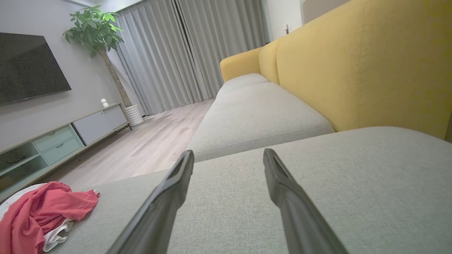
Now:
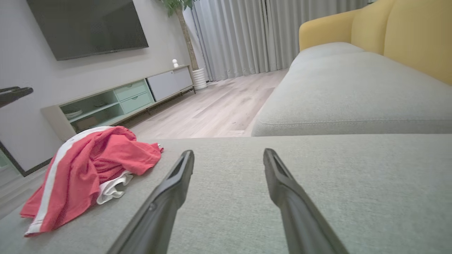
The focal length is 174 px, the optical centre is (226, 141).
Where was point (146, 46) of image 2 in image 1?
[68, 88]
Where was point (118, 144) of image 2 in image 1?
[56, 197]
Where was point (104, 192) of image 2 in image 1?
[49, 240]
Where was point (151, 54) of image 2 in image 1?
[75, 96]
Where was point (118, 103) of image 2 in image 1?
[39, 155]
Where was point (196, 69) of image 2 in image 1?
[129, 106]
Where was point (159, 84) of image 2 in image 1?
[87, 126]
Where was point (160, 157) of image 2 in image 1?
[97, 201]
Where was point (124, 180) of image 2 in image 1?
[66, 227]
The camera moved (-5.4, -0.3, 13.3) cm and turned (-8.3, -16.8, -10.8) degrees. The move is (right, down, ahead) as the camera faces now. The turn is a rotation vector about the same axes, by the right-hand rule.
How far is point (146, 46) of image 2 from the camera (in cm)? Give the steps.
Match in image 1: (68, 88)
Lens distortion: too large to triangulate
Estimated depth ~ 248.5 cm
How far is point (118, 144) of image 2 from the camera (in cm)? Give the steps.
Match in image 1: (56, 197)
Lens distortion: too large to triangulate
Estimated depth ~ 31.8 cm
